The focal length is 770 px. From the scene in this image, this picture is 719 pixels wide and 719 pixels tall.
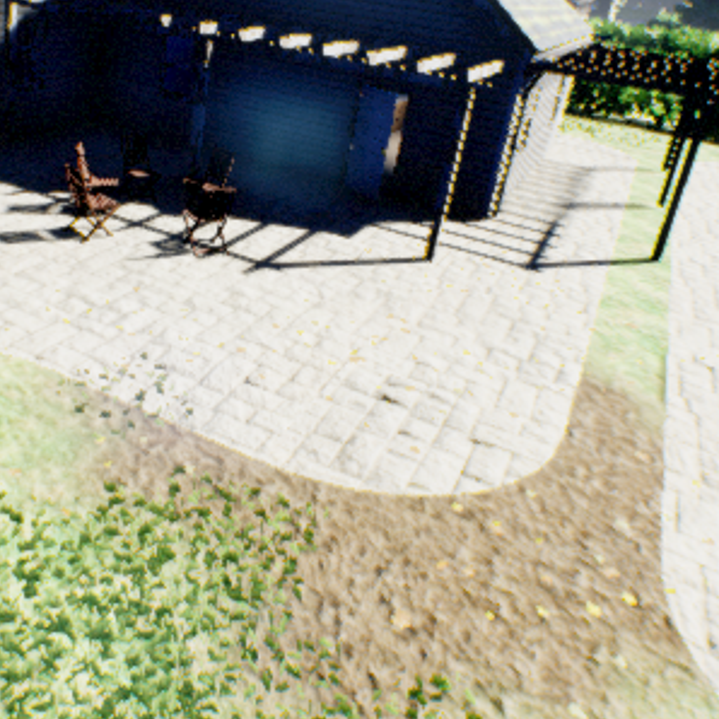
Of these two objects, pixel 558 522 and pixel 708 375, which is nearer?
pixel 558 522

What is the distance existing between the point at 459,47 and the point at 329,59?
3.46m

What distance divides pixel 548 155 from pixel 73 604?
20624 millimetres

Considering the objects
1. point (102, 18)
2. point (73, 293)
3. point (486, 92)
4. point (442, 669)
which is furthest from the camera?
point (486, 92)

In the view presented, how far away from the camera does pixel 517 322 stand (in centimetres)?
1176

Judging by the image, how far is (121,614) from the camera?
18.4ft

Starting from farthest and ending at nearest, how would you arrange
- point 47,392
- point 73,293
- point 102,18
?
point 102,18 → point 73,293 → point 47,392

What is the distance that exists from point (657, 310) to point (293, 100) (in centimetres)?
834

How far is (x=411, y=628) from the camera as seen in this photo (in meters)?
6.25

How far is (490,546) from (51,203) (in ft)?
30.6

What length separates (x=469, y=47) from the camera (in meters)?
14.7

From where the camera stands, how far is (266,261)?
39.5 ft

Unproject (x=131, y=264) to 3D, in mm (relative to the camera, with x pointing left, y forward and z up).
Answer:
(3384, 10976, 1415)

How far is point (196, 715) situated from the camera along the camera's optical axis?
16.5ft

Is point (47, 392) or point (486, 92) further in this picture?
point (486, 92)

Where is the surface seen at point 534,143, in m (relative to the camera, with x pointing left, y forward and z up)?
(-4.32, 19.86, 5.54)

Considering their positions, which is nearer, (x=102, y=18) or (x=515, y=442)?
(x=515, y=442)

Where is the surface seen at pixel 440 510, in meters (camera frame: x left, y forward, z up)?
(-0.68, 7.56, -1.32)

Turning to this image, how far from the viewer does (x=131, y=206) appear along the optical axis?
1316 centimetres

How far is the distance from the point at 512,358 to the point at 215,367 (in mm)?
4019

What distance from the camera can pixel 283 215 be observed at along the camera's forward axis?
1416 cm

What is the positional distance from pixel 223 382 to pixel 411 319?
11.2 ft

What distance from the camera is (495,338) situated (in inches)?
437
